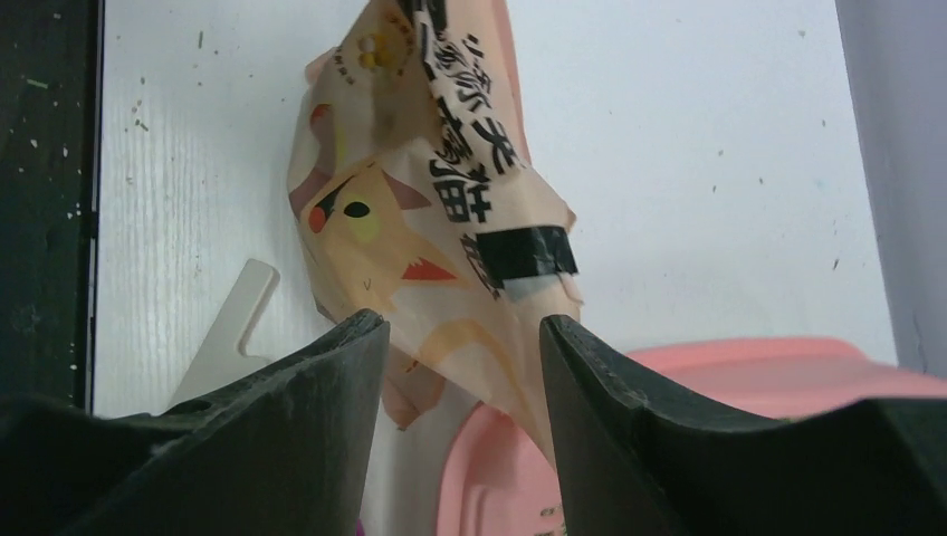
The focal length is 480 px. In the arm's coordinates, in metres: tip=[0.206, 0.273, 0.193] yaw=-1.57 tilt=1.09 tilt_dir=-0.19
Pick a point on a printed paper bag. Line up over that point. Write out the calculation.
Printed paper bag: at (436, 222)
Going straight down, the gripper lands at: (406, 334)
Offset right in the picture ≈ 0.003 m
Offset up in the picture ≈ 0.044 m
Picture right, in the arm's axes = (cos(yaw), sin(yaw)) = (cos(-1.57), sin(-1.57)) = (0.001, -1.000)
Picture up, in the arm's axes = (-sin(yaw), cos(yaw)) = (1.000, 0.001)
Move = offset right × picture right + offset up × picture up = 0.003 × (0.001, -1.000) + 0.044 × (1.000, 0.001) = (0.044, -0.003) m
Target = tip + move = (0.206, 0.273) + (0.044, -0.003) = (0.250, 0.270) m
Distance to move = √(0.044² + (-0.003)²) = 0.044 m
Lined up already (within 0.02 m)? 0.044 ≥ 0.02, so no
